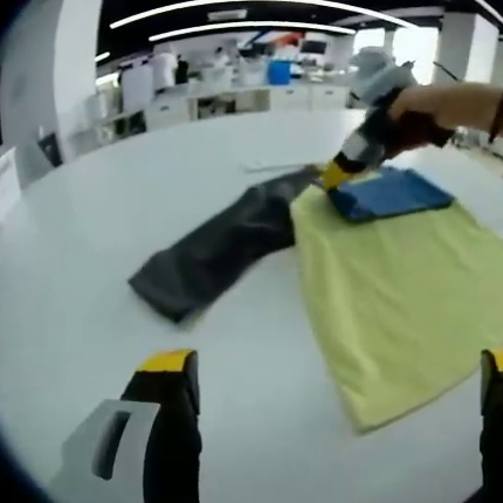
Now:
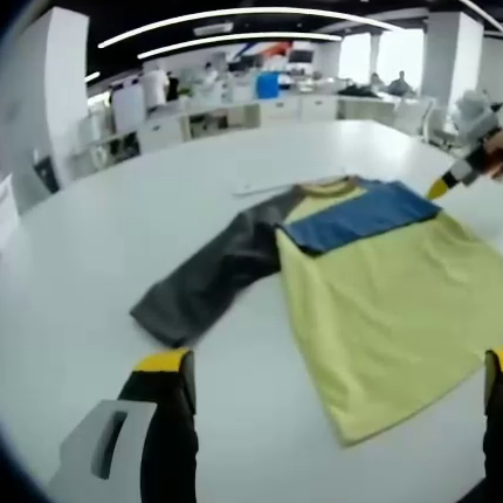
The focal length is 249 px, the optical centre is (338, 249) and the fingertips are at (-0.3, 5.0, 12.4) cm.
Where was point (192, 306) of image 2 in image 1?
[196, 276]
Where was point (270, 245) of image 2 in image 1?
[284, 218]
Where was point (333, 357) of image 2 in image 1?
[349, 334]
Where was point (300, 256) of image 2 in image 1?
[314, 230]
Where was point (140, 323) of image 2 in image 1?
[140, 293]
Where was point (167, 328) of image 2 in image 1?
[169, 298]
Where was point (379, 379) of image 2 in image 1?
[396, 361]
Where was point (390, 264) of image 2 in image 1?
[405, 246]
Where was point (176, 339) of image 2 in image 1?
[178, 311]
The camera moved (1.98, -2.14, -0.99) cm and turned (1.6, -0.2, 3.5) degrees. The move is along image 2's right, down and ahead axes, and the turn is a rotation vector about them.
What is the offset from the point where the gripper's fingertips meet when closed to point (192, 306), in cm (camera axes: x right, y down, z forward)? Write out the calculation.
In image 1: (196, 276)
Lens distortion: too large to triangulate
Depth by eye ≈ 24.8 cm
Right of the camera ≈ -17.0 cm
Down from the camera ≈ 6.7 cm
Offset = (right, down, depth) - fingertips = (-17.0, 6.7, 24.8) - (-0.3, 5.0, 12.4) = (-16.7, 1.7, 12.4) cm
Between the fingers? no
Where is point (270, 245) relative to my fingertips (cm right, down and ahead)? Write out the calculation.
In image 1: (284, 218)
Lens distortion: small
Without the rotation = (284, 218) rotated by (-1.6, 0.2, -3.5) degrees = (283, 228)
Parallax in y = 228 - 245 = -17 px
Pixels from centre = 228 - 249 = -21 px
Depth = (focal length * move down - pixels from centre * move ahead) / parallax = (249 * (-2.14) - (-21) * (-0.99)) / (-17) = (-532.86 - 20.79) / (-17) = -553.65 / (-17) = 32.6 cm
Right of the camera = (x - centre x) * depth / focal length = (270 - 338) * 32.6 / 249 = -8.9 cm
Down from the camera = (y - centre y) * depth / focal length = (245 - 249) * 32.6 / 249 = -0.5 cm
Offset = (right, down, depth) - fingertips = (-8.9, -0.5, 32.6) - (-0.3, 5.0, 12.4) = (-8.6, -5.5, 20.2) cm
Between the fingers? no
